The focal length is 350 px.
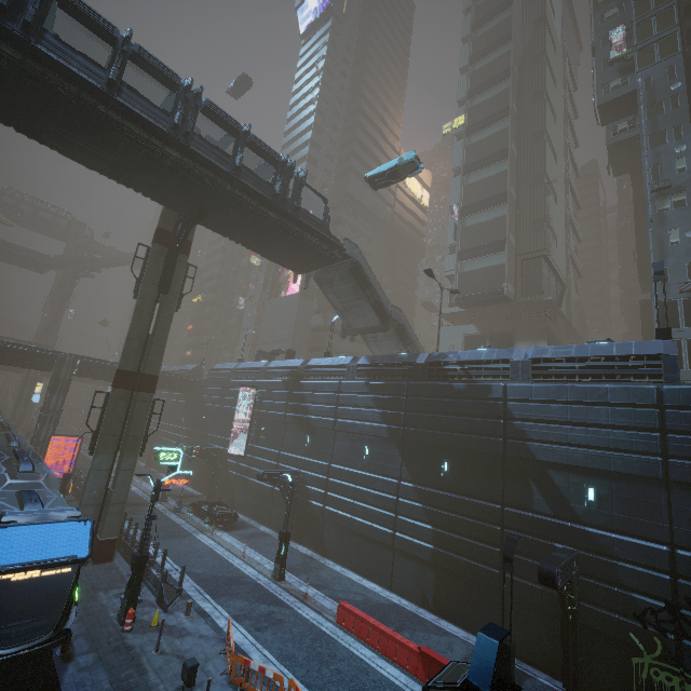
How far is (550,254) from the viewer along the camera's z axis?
38500 millimetres

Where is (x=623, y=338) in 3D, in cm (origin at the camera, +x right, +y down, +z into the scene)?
(5814, -147, 7225)

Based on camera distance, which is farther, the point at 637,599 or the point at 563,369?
the point at 563,369

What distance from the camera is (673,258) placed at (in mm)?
25750

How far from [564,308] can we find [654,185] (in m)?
17.1

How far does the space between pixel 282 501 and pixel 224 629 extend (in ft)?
42.9

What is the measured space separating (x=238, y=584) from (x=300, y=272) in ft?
68.6

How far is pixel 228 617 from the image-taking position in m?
15.1

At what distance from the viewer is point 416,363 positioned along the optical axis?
886 inches

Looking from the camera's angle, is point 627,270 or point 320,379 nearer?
point 320,379

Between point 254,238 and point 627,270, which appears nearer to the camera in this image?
point 254,238

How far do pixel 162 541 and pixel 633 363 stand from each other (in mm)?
28059

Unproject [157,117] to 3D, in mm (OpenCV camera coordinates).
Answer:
(-8955, -10854, 16422)

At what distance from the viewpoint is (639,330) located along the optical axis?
65.6 meters

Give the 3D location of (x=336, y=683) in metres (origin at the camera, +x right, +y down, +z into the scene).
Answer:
(-0.32, 11.81, 12.05)

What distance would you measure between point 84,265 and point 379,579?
71.9 meters

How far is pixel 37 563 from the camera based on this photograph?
9914 mm

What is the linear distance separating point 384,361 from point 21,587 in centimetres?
1997

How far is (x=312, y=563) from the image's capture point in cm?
2205

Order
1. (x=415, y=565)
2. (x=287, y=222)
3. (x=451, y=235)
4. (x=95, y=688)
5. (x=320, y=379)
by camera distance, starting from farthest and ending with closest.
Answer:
(x=451, y=235), (x=320, y=379), (x=287, y=222), (x=415, y=565), (x=95, y=688)

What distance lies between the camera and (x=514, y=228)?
39594 mm

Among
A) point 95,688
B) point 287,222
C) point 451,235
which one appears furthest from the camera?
point 451,235

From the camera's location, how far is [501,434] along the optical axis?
17.5 m
